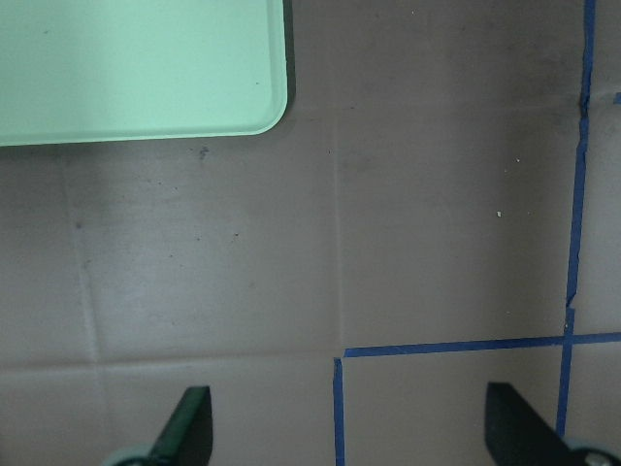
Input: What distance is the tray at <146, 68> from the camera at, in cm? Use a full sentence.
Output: The tray at <146, 68> has a depth from the camera of 39.3 cm.
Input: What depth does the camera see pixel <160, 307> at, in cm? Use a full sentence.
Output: The camera is separated from pixel <160, 307> by 44.2 cm.
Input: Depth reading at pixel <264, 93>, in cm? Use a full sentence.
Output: Pixel <264, 93> lies at roughly 40.1 cm from the camera.
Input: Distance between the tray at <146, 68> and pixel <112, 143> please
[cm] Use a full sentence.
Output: The distance from the tray at <146, 68> to pixel <112, 143> is 7.3 cm.
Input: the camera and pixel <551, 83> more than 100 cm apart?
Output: No
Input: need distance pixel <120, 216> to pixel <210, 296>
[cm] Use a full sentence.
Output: From pixel <120, 216> to pixel <210, 296> it is 11.2 cm.
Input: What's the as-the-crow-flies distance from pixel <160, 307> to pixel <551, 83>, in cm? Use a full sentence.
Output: Between pixel <160, 307> and pixel <551, 83>, the distance is 42.3 cm.
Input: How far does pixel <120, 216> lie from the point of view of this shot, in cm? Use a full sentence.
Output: Measured from the camera, pixel <120, 216> is 42.2 cm away.
